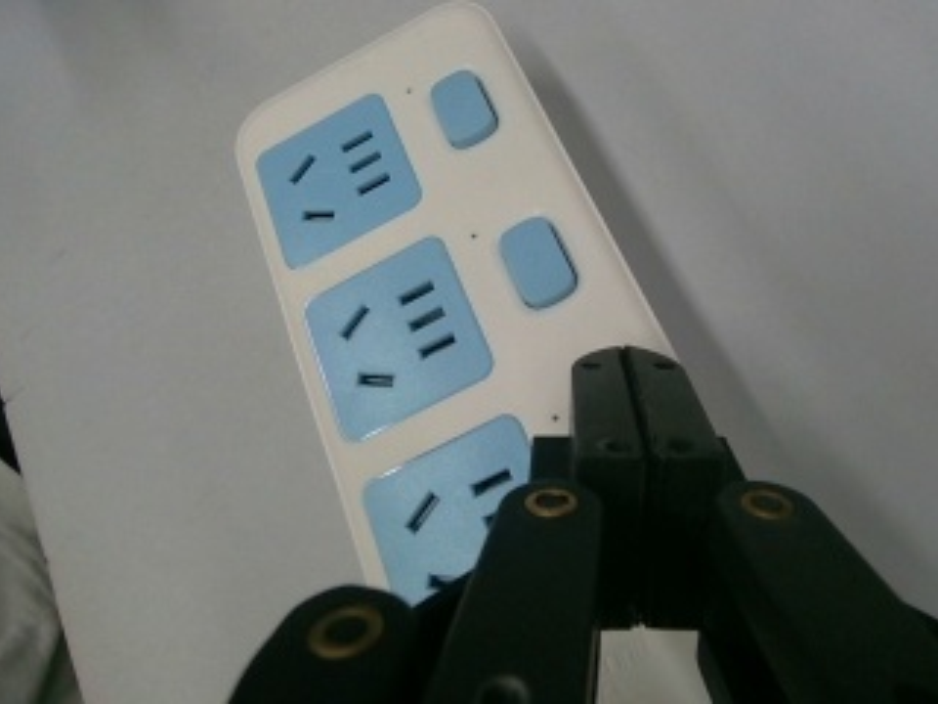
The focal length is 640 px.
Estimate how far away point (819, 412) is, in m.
0.135
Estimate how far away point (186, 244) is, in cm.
18.7
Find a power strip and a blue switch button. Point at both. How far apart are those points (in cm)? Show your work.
Power strip: at (449, 274), depth: about 13.0 cm
Blue switch button: at (458, 98), depth: about 14.0 cm
Difference across the image: about 4.0 cm
Depth difference = 14.0 - 13.0 = 1.0 cm
Total distance = sqrt(difference across the image^2 + depth difference^2) = sqrt(4.0^2 + 1.0^2) = 4.1 cm
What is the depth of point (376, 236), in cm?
13.7
